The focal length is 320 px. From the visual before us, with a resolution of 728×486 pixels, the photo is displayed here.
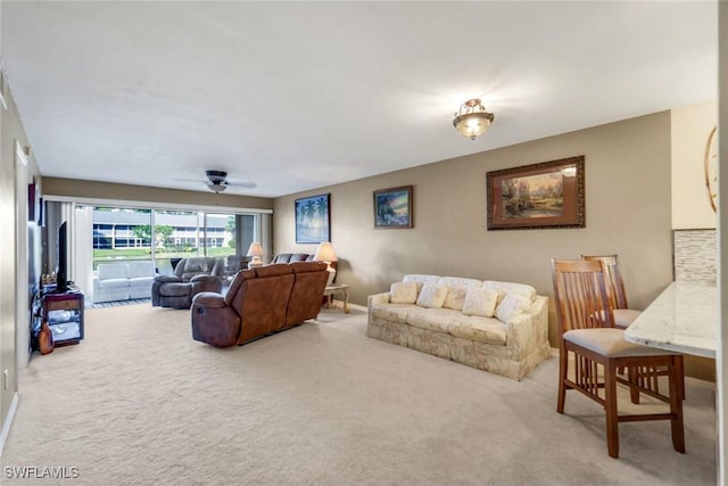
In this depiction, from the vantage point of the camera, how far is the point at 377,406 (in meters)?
2.45

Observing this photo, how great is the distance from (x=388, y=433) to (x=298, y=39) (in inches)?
99.7

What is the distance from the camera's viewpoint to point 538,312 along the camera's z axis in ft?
10.8

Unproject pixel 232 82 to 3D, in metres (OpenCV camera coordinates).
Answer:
(-0.99, -1.21, 2.44)

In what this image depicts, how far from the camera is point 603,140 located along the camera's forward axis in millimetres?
3287

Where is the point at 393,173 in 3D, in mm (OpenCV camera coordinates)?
(484, -1158, 5398)

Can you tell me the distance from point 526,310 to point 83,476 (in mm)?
3520

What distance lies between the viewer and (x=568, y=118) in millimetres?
3143

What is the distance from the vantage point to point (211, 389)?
2.74 meters

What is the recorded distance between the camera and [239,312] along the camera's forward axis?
147 inches

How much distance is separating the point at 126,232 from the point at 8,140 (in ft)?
17.7

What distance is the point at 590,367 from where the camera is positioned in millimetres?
2217

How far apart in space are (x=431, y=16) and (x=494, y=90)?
3.56 feet

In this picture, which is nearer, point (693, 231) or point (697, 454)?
point (697, 454)

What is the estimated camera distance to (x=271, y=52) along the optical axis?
6.78 feet

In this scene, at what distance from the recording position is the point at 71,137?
3646mm

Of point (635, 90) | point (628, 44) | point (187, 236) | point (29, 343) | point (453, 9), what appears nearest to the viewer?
point (453, 9)

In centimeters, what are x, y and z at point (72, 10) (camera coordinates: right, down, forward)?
(-151, -120, 168)

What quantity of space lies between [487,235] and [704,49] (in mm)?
2486

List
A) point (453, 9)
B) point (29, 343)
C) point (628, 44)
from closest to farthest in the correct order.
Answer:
1. point (453, 9)
2. point (628, 44)
3. point (29, 343)

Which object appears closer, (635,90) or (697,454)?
(697,454)

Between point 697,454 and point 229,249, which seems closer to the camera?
point 697,454

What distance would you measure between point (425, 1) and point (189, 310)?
6.01 meters
